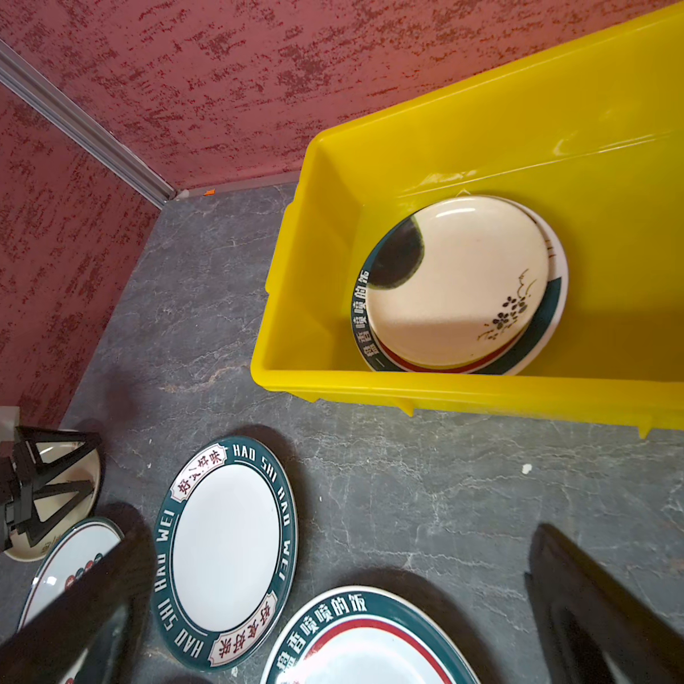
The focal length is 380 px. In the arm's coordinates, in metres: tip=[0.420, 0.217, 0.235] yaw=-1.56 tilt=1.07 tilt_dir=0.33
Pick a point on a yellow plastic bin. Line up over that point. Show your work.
Yellow plastic bin: at (565, 402)
Spot straight below the gripper: (499, 566)
Offset right in the image ≈ 0.062 m
Offset up in the image ≈ 0.065 m
Image right, in the arm's axes = (cos(yaw), sin(yaw)) = (cos(-1.56), sin(-1.56)) = (0.011, -1.000)
Image up, in the arm's axes = (-sin(yaw), cos(yaw)) = (1.000, 0.011)
Move = offset right × image right + offset up × image up = 0.062 × (0.011, -1.000) + 0.065 × (1.000, 0.011) = (0.066, -0.061) m
Goal = tip + move = (0.420, 0.217) + (0.066, -0.061) = (0.486, 0.156) m
Distance to move = √(0.066² + (-0.061)²) = 0.090 m
Lined up already (within 0.02 m)? 0.090 ≥ 0.02, so no
